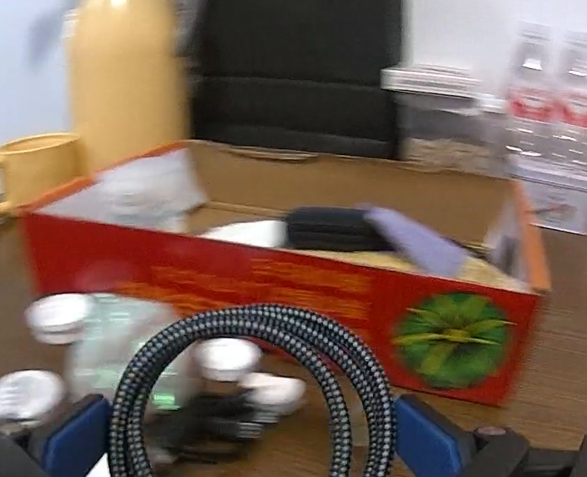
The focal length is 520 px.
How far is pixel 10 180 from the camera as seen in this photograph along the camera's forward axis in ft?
1.604

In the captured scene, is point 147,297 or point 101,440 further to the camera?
point 147,297

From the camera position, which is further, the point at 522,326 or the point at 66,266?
the point at 66,266

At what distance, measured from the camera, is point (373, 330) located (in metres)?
0.258

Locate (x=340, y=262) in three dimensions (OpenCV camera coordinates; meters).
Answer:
(0.022, 0.012, 0.249)

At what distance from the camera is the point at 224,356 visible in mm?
273

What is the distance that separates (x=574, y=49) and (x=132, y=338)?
603 mm

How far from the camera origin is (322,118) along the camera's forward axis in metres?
0.598

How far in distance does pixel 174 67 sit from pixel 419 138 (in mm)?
281

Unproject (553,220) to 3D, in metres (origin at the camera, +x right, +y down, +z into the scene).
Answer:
(0.285, -0.024, 0.517)

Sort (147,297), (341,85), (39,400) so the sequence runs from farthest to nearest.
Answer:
(341,85) → (147,297) → (39,400)

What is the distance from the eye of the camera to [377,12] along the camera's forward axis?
53.0cm

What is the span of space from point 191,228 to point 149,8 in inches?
9.91

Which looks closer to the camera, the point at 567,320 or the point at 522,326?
the point at 522,326

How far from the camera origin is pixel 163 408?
21.8 centimetres

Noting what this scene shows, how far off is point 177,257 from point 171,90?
0.329 m

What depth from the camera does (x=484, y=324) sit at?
235mm

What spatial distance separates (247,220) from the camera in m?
0.498

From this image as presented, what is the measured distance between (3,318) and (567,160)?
0.612 meters

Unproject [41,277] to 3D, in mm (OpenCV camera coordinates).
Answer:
(-177, 25, 333)

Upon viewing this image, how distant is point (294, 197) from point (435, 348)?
0.272 meters

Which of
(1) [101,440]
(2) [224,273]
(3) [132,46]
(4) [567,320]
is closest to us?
(1) [101,440]

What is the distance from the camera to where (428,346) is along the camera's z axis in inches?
9.83
